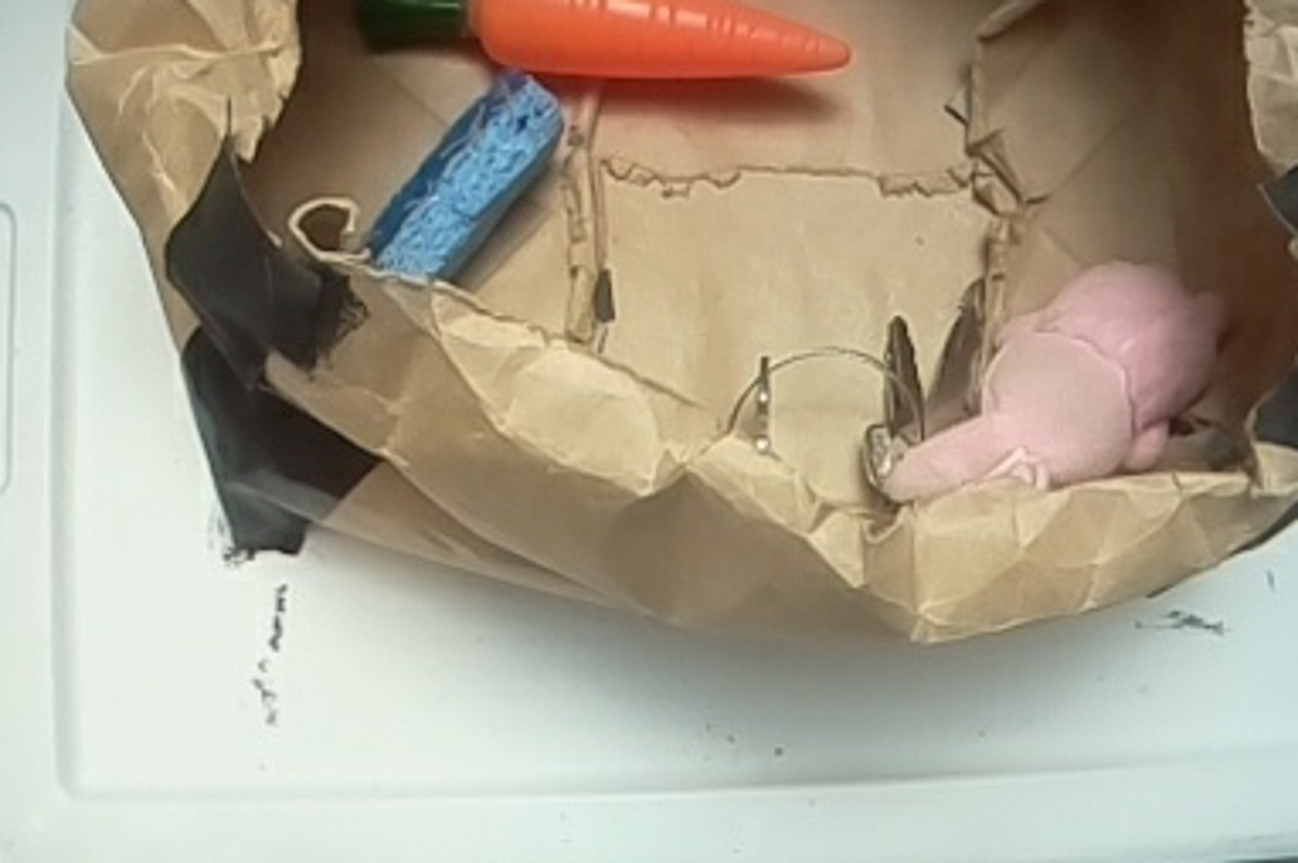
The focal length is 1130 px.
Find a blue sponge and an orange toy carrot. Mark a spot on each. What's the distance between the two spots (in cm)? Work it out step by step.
Blue sponge: at (470, 178), depth ≈ 27.6 cm
Orange toy carrot: at (647, 18), depth ≈ 27.6 cm
Offset in the image plane ≈ 6.0 cm
Depth offset = 27.6 − 27.6 = 0.0 cm
Total distance = √(offset in the image plane² + depth offset²) = √(6.0² + 0.0²) = 6.0 cm
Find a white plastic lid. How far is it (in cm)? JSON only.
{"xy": [766, 749], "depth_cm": 27.9}
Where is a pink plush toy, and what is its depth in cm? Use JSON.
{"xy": [1089, 378], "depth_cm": 25.3}
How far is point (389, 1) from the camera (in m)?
0.287
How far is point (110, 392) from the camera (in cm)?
29.2
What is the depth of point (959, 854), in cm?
27.6
